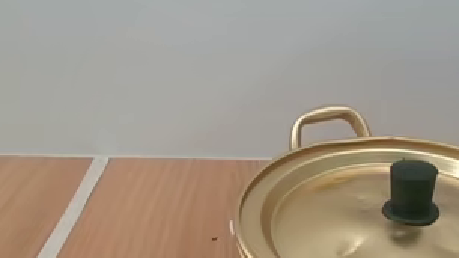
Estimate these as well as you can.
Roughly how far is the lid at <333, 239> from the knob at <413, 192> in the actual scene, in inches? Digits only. 1.7
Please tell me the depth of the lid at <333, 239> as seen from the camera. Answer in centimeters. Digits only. 27.7
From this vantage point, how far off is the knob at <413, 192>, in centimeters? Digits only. 27.7
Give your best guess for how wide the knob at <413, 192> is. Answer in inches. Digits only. 0.8
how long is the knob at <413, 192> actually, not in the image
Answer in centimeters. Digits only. 3.1
